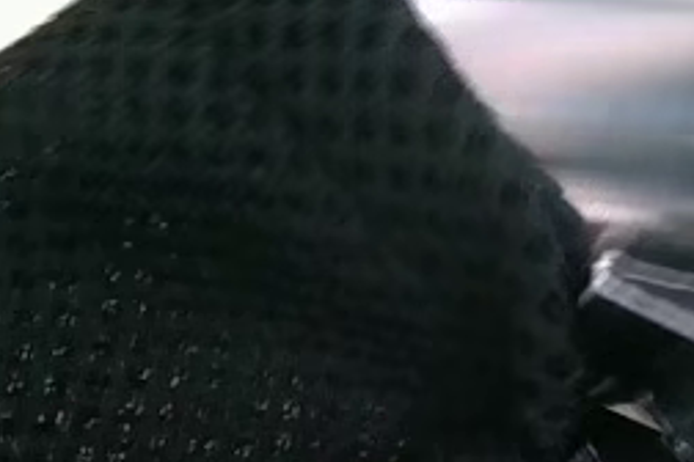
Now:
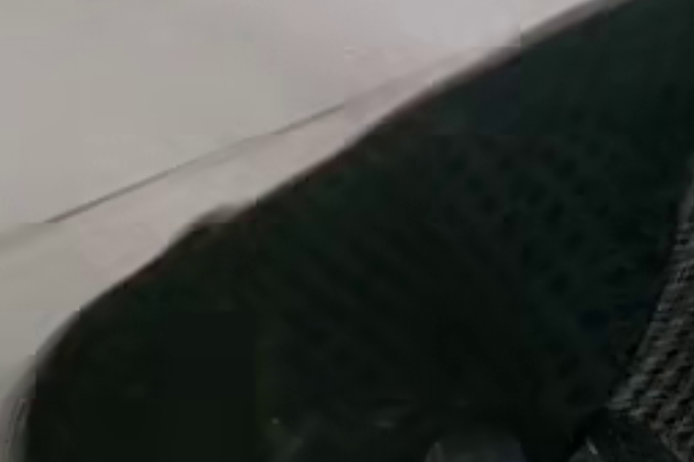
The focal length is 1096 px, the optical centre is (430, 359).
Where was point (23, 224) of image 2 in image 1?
hidden
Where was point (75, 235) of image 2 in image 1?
hidden
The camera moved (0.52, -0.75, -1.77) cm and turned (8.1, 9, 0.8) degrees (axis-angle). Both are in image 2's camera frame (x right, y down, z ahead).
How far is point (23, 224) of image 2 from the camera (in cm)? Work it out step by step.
In image 1: hidden, so can't triangulate
Estimated depth ~ 24.7 cm
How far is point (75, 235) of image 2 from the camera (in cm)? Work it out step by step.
In image 1: hidden, so can't triangulate
Estimated depth ~ 25.2 cm
